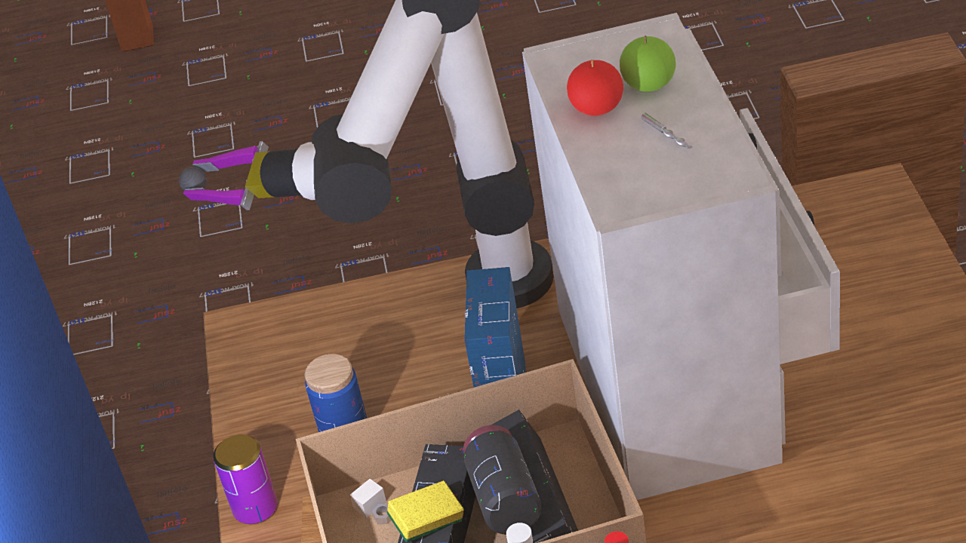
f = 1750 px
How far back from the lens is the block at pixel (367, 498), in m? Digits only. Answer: 2.42
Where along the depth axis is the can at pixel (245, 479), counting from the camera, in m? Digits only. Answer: 2.40
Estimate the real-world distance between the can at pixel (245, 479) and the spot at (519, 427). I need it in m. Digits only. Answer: 0.38
